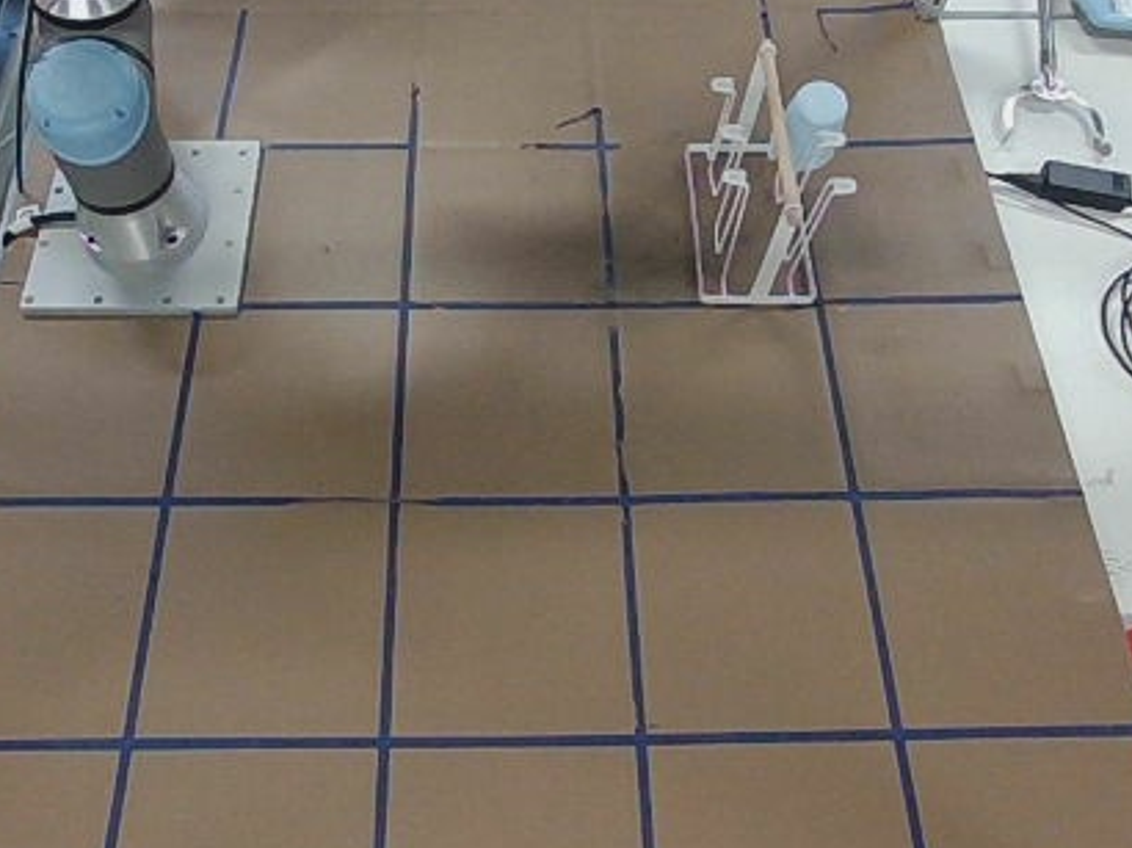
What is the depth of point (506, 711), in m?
0.960
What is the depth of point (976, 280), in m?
1.187
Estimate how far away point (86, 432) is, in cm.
110.3
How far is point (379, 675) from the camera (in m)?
0.976
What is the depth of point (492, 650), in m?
0.986
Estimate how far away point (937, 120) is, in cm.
131.0
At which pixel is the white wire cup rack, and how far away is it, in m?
(752, 238), 1.210 m
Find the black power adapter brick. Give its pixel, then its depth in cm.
(1083, 183), 133.0 cm
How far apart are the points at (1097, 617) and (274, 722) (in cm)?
80.0
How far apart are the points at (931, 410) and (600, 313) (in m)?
0.376
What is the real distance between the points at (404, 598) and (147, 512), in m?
0.286
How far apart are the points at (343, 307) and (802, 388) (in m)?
0.526
